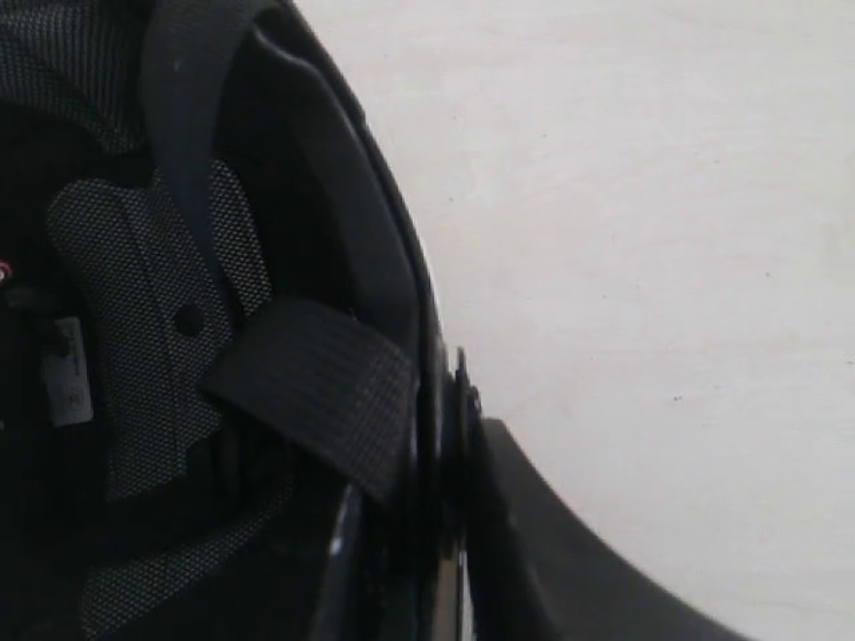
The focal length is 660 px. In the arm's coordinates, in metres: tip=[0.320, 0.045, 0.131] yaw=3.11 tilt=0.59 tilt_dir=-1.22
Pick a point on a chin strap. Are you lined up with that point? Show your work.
Chin strap: pixel (314, 381)
Going straight down, the gripper lands at: (422, 466)
Error right in the image ~ -0.013 m
Error up in the image ~ 0.014 m
Image right, in the arm's axes = (cos(yaw), sin(yaw)) = (cos(3.11), sin(3.11)) = (-1.000, 0.032)
Image up, in the arm's axes = (-sin(yaw), cos(yaw)) = (-0.032, -1.000)
Move = error right * image right + error up * image up = -0.013 * (-1.000, 0.032) + 0.014 * (-0.032, -1.000) = (0.013, -0.014) m
Goal = tip + move = (0.320, 0.045) + (0.013, -0.014) = (0.333, 0.031) m
Distance to move = sqrt(0.013**2 + (-0.014)**2) = 0.019 m
Lined up (within 0.02 m)? 0.019 < 0.02, so yes
